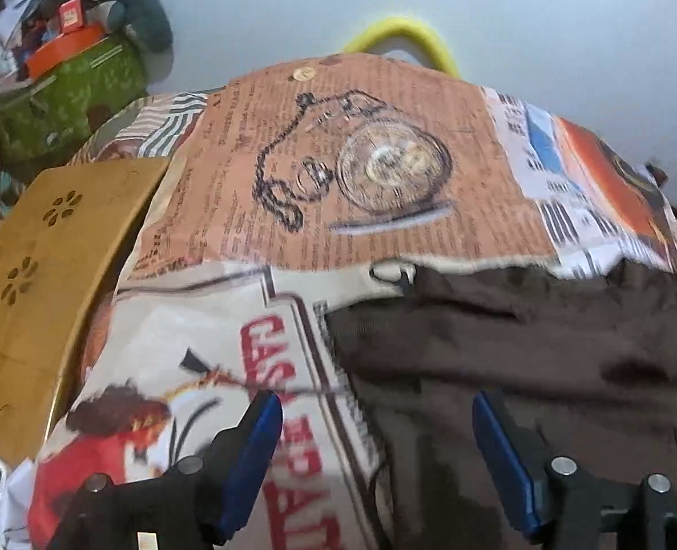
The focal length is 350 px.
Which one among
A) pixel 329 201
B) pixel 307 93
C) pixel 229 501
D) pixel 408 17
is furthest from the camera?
pixel 408 17

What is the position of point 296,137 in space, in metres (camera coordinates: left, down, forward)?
(0.054, -0.169, 0.409)

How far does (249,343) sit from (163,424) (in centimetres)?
9.7

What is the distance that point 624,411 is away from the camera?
16.0cm

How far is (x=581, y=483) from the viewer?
0.177 feet

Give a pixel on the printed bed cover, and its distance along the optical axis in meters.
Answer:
[376, 179], 0.380 meters

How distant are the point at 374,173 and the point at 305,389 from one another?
0.252 m

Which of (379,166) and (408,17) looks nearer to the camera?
(379,166)

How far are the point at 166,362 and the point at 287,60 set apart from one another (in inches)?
48.27

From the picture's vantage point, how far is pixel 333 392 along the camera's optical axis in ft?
0.754

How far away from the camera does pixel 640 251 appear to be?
25.7cm

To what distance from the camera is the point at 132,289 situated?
284mm

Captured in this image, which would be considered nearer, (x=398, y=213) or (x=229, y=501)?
(x=229, y=501)

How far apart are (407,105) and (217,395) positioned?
1.366 feet

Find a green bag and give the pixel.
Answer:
(68, 98)

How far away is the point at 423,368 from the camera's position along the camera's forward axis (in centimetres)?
20.2

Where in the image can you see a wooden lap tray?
(28,293)

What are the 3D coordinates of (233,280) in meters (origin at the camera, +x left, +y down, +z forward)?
(0.095, 0.004, 0.309)

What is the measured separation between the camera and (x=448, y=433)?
169mm

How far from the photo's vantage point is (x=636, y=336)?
0.653ft

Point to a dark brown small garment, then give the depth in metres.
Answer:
(536, 372), 0.188 metres
